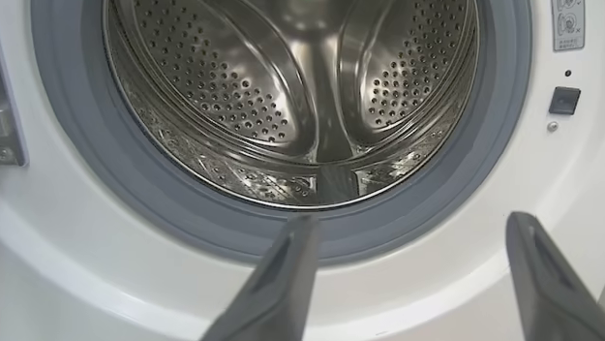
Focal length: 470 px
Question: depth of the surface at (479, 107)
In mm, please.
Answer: Somewhere near 349 mm.

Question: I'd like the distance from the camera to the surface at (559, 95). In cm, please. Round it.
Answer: Estimated at 33 cm.

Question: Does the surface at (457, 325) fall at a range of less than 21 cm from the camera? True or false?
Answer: false

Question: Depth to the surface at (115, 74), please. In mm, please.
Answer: Maybe 360 mm.

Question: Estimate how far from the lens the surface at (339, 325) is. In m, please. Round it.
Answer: The depth is 0.44 m.

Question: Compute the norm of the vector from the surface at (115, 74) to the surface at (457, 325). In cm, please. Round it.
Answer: Straight line: 35 cm.

